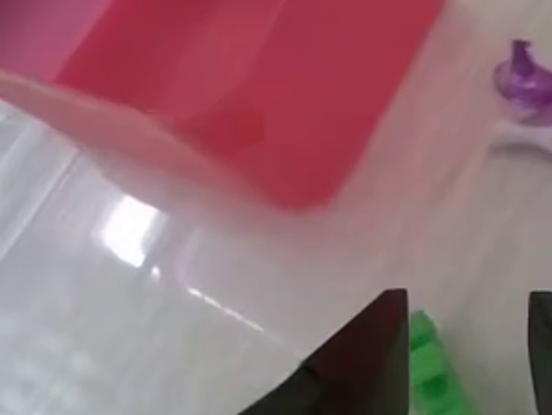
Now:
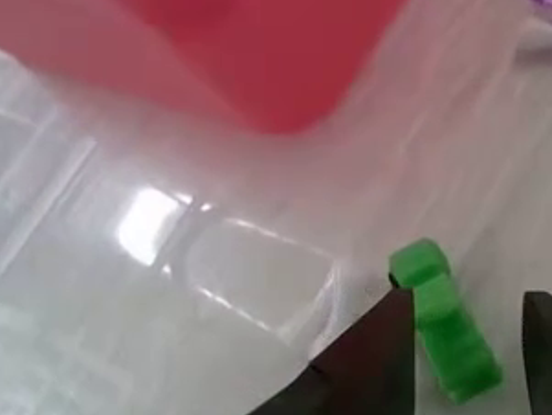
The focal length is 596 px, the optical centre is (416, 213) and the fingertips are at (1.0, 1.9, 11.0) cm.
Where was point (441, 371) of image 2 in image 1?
out of view
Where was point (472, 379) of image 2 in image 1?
out of view
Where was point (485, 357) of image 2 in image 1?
[466, 407]
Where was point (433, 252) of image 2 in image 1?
[423, 323]
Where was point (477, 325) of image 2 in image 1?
[459, 381]
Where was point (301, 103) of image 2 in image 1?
[309, 183]
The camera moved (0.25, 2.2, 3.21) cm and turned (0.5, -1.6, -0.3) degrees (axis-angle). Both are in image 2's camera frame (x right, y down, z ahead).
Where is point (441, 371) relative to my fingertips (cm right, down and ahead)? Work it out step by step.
Match in image 1: out of view, so can't triangulate
Estimated depth ≈ 11.3 cm
Right of the camera = (x - centre x) * depth / focal length = (441 - 416) * 11.3 / 596 = 0.5 cm
Down from the camera = (y - centre y) * depth / focal length = (371 - 213) * 11.3 / 596 = 3.0 cm
Offset = (right, down, depth) - fingertips = (0.5, 3.0, 11.3) - (1.0, 1.9, 11.0) = (-0.5, 1.1, 0.3) cm
Would the fingertips close on that exact spot? maybe
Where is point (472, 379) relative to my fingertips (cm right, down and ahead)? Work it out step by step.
Match in image 1: out of view, so can't triangulate
Estimated depth ≈ 11.2 cm
Right of the camera = (x - centre x) * depth / focal length = (472 - 416) * 11.2 / 596 = 1.1 cm
Down from the camera = (y - centre y) * depth / focal length = (379 - 213) * 11.2 / 596 = 3.1 cm
Offset = (right, down, depth) - fingertips = (1.1, 3.1, 11.2) - (1.0, 1.9, 11.0) = (0.1, 1.2, 0.2) cm
Would the fingertips close on that exact spot? maybe
